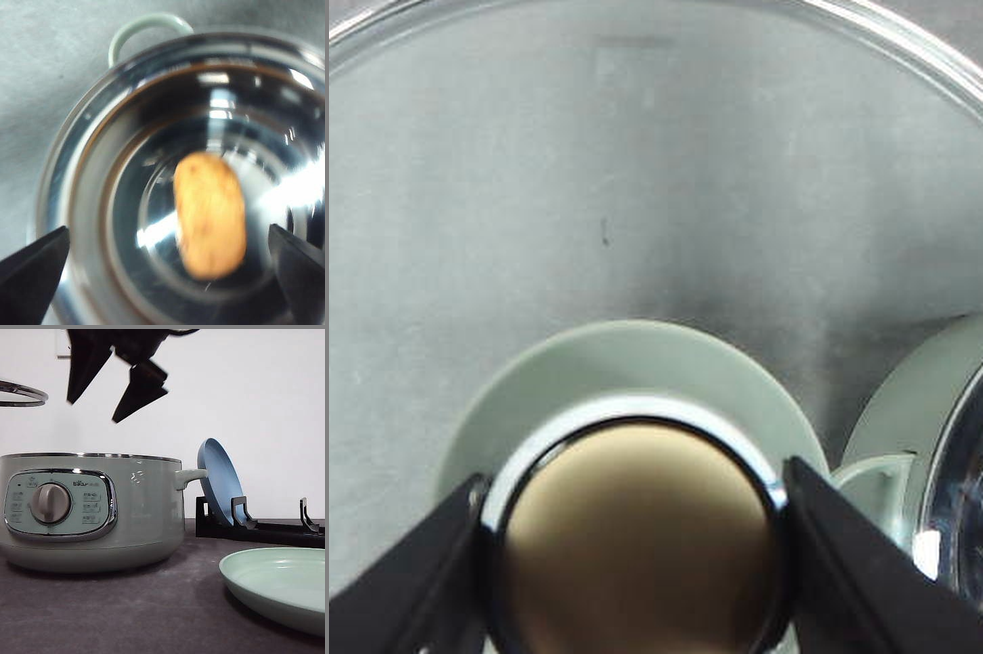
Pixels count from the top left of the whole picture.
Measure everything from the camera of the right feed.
**Tell me the distance between the camera and the spot at (536, 61). [inches] A rough figure will do. Just the number.**
18

**Tell me the distance between the camera and the spot at (909, 364). [inches] A rough figure will do. Just the number.**
15

**Tell me the distance between the camera and the spot at (399, 254). [inches] A rough figure will do. Just the number.**
17

**Tell me the distance between the camera and the spot at (969, 230). [inches] A rough figure will do. Just the number.**
17

**Tell me the distance between the camera and the spot at (822, 541). [inches] A rough figure will do. Just the number.**
4

**Tell me the distance between the camera and the spot at (877, 331). [inches] A rough figure will do. Just the number.**
17

**The spot at (773, 278) closer than 7 inches to the lens? Write 1 for yes and 0 for no.**
0

**Quick check: how far is the spot at (969, 230) from the spot at (536, 61) (inches)? A rough figure will do. Just the number.**
11

